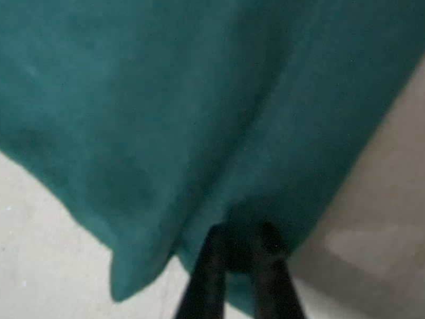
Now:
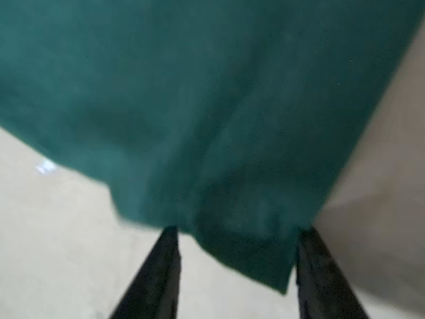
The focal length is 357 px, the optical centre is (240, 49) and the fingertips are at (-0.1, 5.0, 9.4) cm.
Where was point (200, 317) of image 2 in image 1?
out of view
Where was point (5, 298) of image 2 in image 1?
out of view
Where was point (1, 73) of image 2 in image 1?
[41, 125]
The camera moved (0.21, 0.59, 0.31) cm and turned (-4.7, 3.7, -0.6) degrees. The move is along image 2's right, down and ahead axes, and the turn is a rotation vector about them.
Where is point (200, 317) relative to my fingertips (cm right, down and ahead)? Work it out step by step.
Same point in image 1: out of view, so can't triangulate
Depth by eye ≈ 12.1 cm
Right of the camera ≈ -1.3 cm
Down from the camera ≈ 8.5 cm
Offset = (right, down, depth) - fingertips = (-1.3, 8.5, 12.1) - (-0.1, 5.0, 9.4) = (-1.2, 3.5, 2.7) cm
Between the fingers? no
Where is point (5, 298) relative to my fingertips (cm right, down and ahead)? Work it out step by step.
Same point in image 1: out of view, so can't triangulate
Depth by eye ≈ 16.1 cm
Right of the camera ≈ -10.6 cm
Down from the camera ≈ 10.6 cm
Offset = (right, down, depth) - fingertips = (-10.6, 10.6, 16.1) - (-0.1, 5.0, 9.4) = (-10.5, 5.6, 6.7) cm
Between the fingers? no
